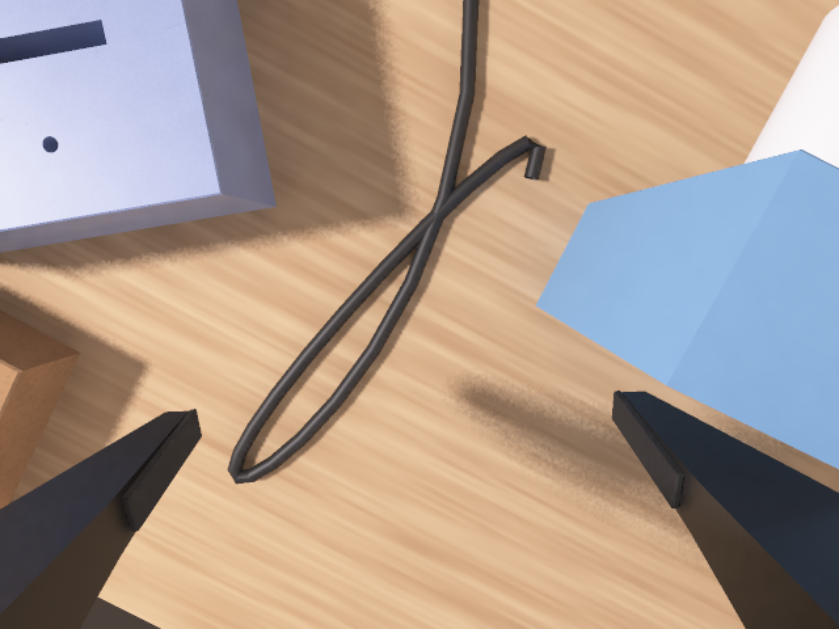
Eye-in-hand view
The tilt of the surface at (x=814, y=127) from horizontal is 51°.
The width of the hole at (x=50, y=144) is 5 mm.
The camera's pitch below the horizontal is 82°.
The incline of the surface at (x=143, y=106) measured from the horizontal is 0°.
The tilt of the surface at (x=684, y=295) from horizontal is 90°.
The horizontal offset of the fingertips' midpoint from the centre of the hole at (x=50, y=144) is 126 mm.
